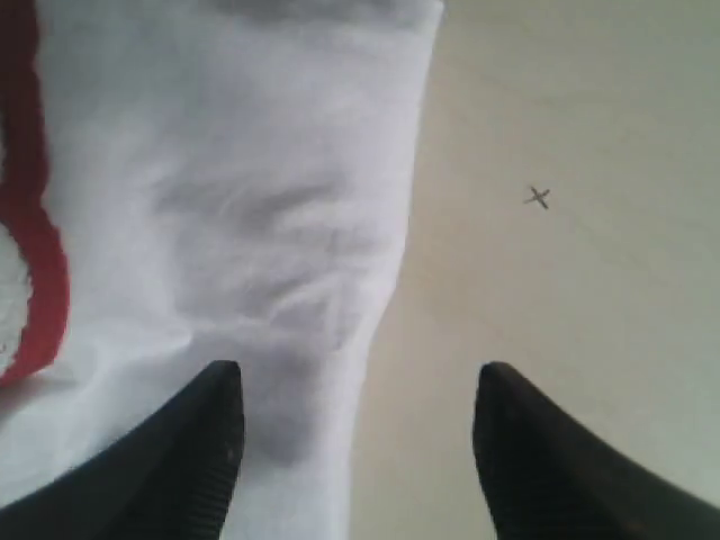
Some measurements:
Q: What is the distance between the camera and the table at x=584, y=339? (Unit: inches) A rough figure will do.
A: 8 inches.
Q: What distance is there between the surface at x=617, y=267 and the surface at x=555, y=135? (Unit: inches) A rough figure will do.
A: 2 inches.
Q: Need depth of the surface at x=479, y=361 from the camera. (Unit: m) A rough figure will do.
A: 0.22 metres.
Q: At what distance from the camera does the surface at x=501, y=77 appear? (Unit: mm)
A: 204 millimetres.
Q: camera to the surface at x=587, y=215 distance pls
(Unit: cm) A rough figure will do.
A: 21 centimetres.
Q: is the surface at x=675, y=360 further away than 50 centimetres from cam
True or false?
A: False.
